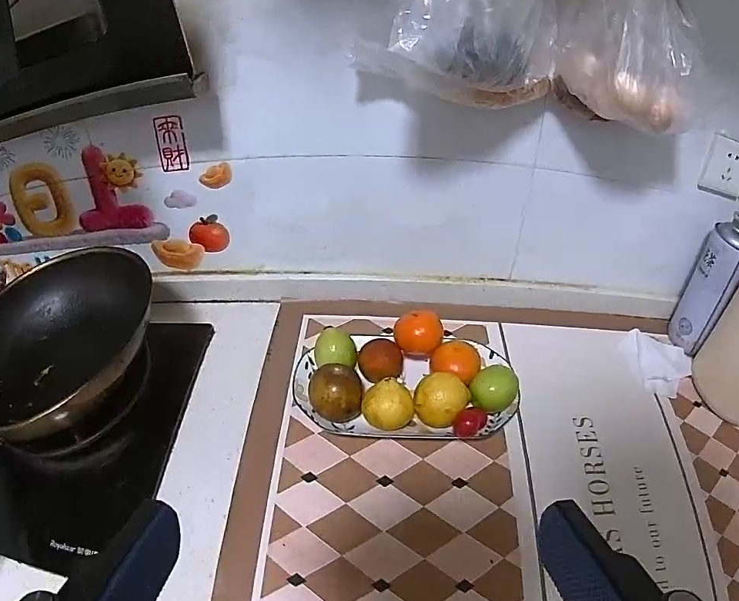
Q1. Give the depth of the point at 678,310 relative to the camera. Use a full sentence.
A1. The point at 678,310 appears at a camera distance of 26.0 inches.

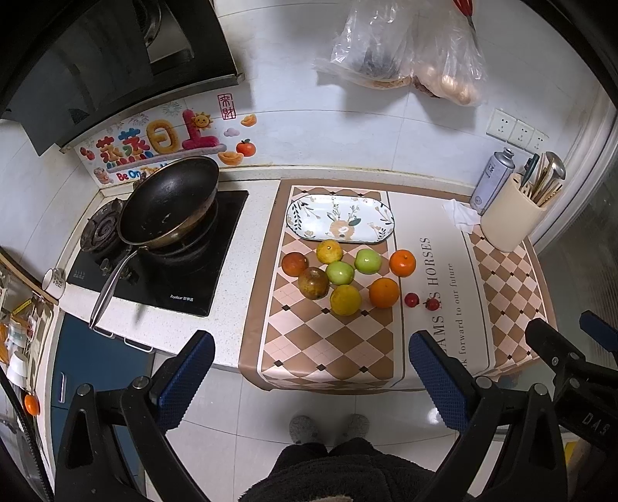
Q2. Give the depth of the point at 204,299 relative to the camera. Use a full sentence.
A2. The point at 204,299 appears at a camera distance of 19.7 inches.

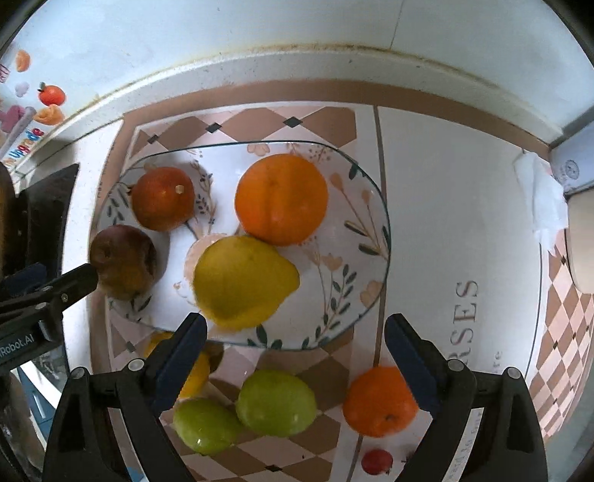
Q3. Give the depth of the point at 247,138 relative to the camera. Use a full sentence.
A3. The point at 247,138 appears at a camera distance of 8.3 inches.

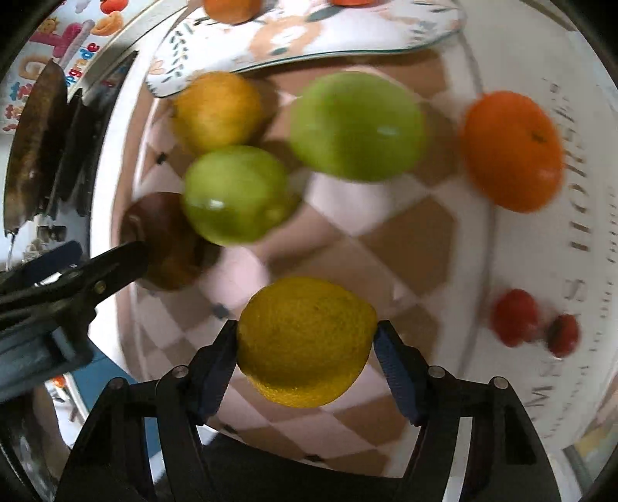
Q4. Give the depth of the point at 324,301 relative to the camera. Use a full sentence.
A4. The point at 324,301 appears at a camera distance of 3.5 inches.

